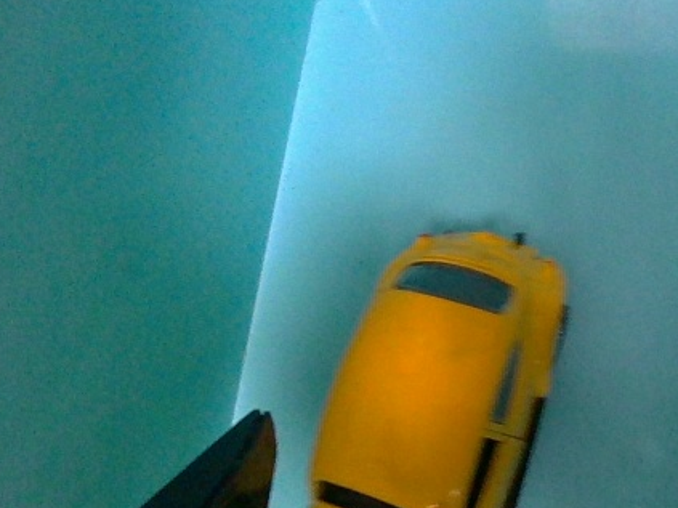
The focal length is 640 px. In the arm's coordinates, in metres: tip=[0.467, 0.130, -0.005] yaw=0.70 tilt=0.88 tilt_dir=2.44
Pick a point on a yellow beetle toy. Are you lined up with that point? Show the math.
Yellow beetle toy: at (428, 455)
Going straight down, the gripper lands at: (504, 433)
Offset right in the image ≈ -0.014 m
Offset up in the image ≈ -0.004 m
Image right, in the arm's axes = (cos(yaw), sin(yaw)) = (cos(0.70), sin(0.70)) = (0.765, 0.644)
Image up, in the arm's axes = (-sin(yaw), cos(yaw)) = (-0.644, 0.765)
Move = offset right × image right + offset up × image up = -0.014 × (0.765, 0.644) + (-0.004) × (-0.644, 0.765) = (-0.008, -0.012) m
Target = tip + move = (0.467, 0.130) + (-0.008, -0.012) = (0.459, 0.118) m
Distance to move = √((-0.008)² + (-0.012)²) = 0.014 m
Lined up (within 0.02 m)? 0.014 < 0.02, so yes
